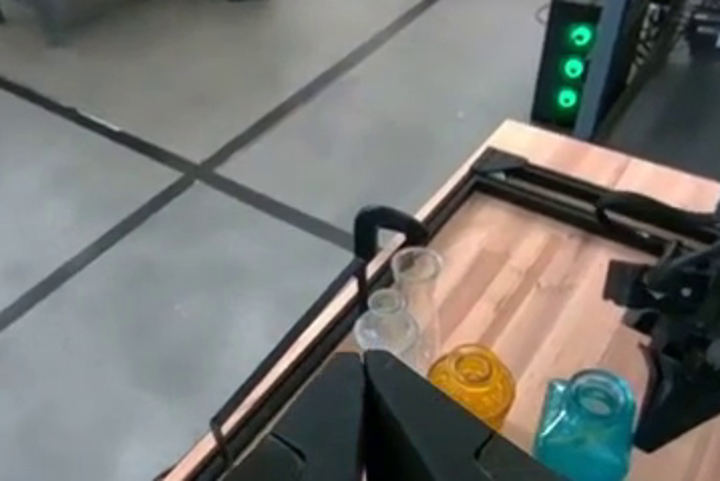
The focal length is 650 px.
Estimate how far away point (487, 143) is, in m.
0.979
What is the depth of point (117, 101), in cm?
289.5
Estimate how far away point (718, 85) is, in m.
2.599
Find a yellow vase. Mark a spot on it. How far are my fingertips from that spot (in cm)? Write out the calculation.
Where the fingertips would meet: at (367, 383), depth ~ 11.0 cm
Yellow vase: at (471, 375), depth ~ 52.8 cm
Forward = object depth - fingertip depth = 52.8 - 11.0 = 41.8 cm
Right of the fingertips ~ 12.3 cm
Down from the fingertips ~ 6.7 cm
Total distance = sqrt(forward**2 + right**2 + down**2) = sqrt(41.8**2 + 12.3**2 + 6.7**2) = 44.1 cm
